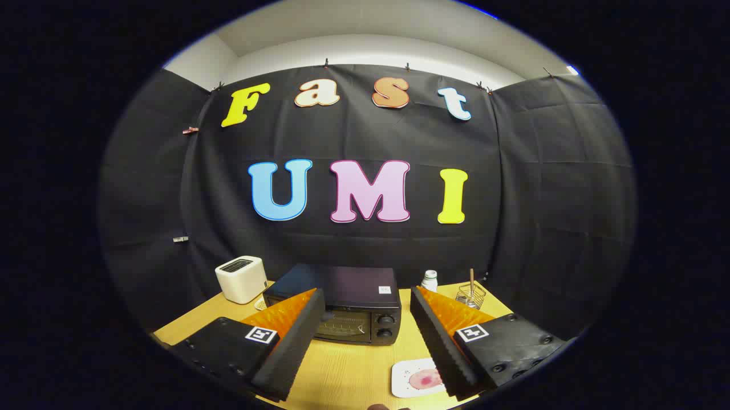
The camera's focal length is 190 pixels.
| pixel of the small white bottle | 429,280 |
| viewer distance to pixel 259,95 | 71.5 cm |
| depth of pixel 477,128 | 89.2 cm |
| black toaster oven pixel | 348,304 |
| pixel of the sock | not in this picture |
